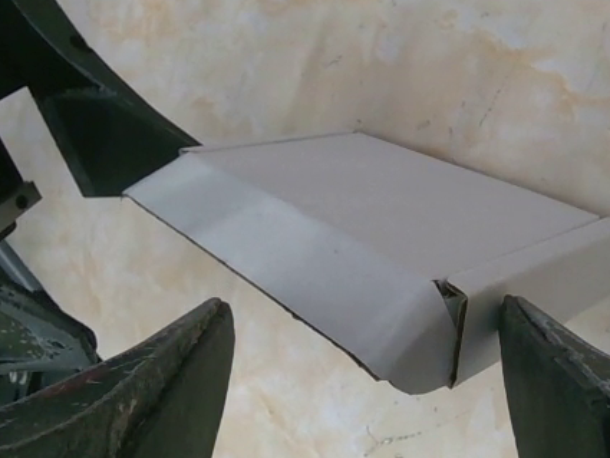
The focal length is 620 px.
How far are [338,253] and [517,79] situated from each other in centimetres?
11.8

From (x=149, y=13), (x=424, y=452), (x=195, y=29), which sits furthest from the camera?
(x=149, y=13)

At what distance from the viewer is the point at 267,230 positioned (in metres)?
0.17

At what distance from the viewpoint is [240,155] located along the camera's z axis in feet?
0.73

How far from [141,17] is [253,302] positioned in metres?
0.20

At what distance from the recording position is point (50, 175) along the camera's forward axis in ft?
1.57

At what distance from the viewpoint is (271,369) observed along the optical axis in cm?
30.9

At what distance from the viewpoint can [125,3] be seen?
0.42 meters

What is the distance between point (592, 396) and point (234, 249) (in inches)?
4.27

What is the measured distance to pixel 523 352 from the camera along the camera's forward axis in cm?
12.0

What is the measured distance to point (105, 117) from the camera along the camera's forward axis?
249mm

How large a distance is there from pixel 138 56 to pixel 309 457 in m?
0.27

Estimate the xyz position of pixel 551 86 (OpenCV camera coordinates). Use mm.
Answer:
(90, -52, 215)

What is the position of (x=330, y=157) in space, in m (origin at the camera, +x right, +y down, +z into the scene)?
(0.010, -0.027, 0.230)

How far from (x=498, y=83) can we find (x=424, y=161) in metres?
0.04

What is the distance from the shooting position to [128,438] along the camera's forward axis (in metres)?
0.09

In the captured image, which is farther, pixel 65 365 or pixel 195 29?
pixel 195 29

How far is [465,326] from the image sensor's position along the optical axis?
0.14m

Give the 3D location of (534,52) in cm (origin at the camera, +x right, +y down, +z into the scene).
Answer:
(8.5, -6.6, 22.1)

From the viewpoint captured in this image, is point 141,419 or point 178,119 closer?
point 141,419

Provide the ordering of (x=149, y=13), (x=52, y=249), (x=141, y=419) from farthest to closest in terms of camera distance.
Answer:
(x=52, y=249), (x=149, y=13), (x=141, y=419)

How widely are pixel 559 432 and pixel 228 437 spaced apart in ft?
0.84

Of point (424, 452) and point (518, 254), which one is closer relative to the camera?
point (518, 254)
